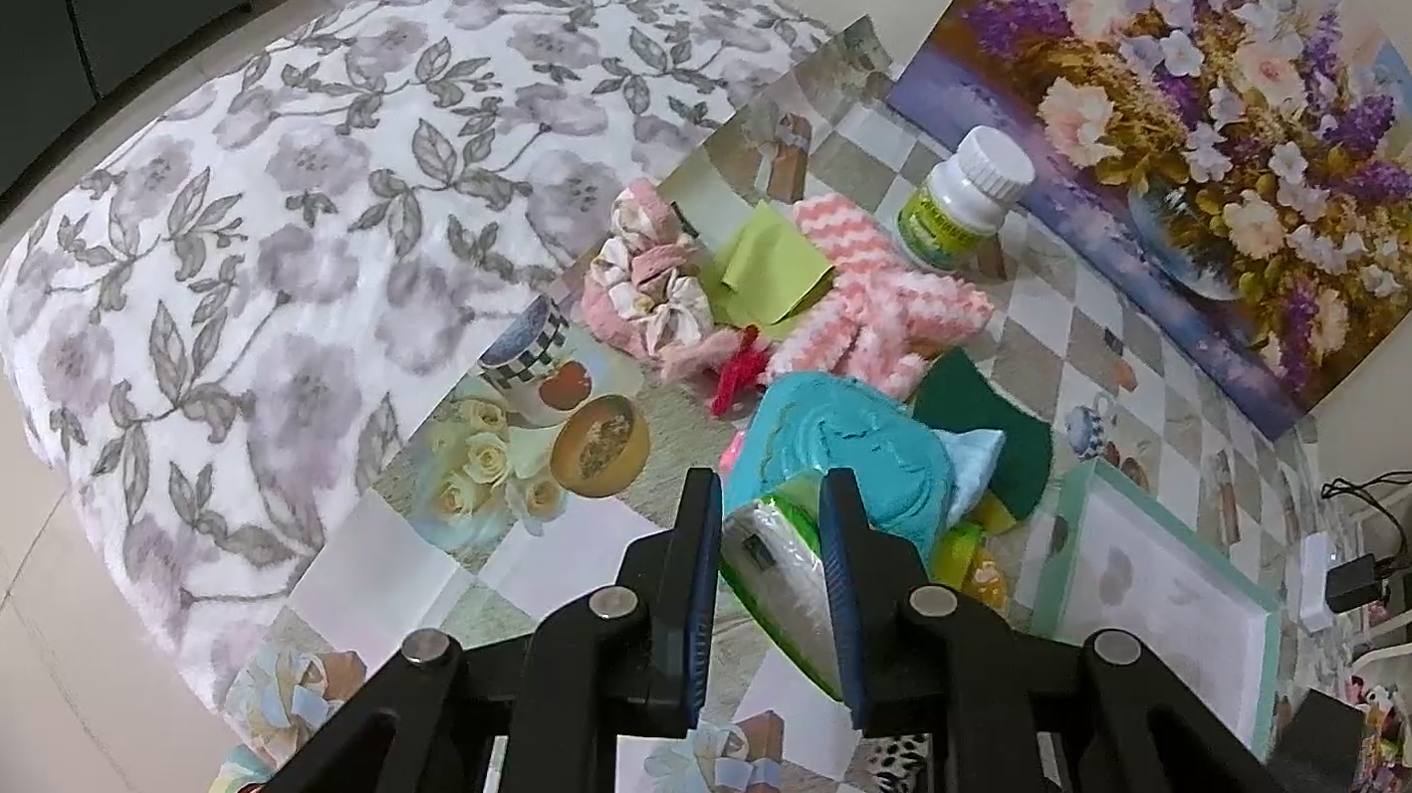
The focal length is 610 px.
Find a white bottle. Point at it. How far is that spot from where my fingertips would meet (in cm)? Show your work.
Where the fingertips would meet: at (761, 489), depth: about 13.1 cm
White bottle: at (962, 201), depth: about 35.9 cm
Ahead = object depth - fingertip depth = 35.9 - 13.1 = 22.8 cm
Right of the fingertips: about 12.4 cm
Down from the fingertips: about -11.4 cm
Total distance = sqrt(ahead^2 + right^2 + down^2) = sqrt(22.8^2 + 12.4^2 + (-11.4)^2) = 28.3 cm
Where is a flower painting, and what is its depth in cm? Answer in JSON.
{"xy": [1233, 142], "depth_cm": 40.7}
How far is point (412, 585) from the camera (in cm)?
20.4
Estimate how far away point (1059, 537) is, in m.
0.325
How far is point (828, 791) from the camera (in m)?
0.217
